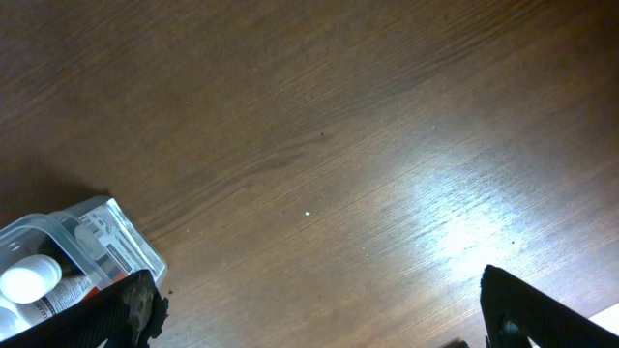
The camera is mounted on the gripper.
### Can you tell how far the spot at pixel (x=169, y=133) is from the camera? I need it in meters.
About 0.32 m

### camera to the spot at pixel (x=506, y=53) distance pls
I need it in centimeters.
About 32 cm

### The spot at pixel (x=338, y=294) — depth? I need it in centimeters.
About 37 cm

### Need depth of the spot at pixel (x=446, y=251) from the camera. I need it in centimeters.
About 37 cm

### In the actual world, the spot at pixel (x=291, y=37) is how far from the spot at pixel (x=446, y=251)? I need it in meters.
About 0.29 m

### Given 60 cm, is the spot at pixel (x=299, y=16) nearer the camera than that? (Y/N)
Y

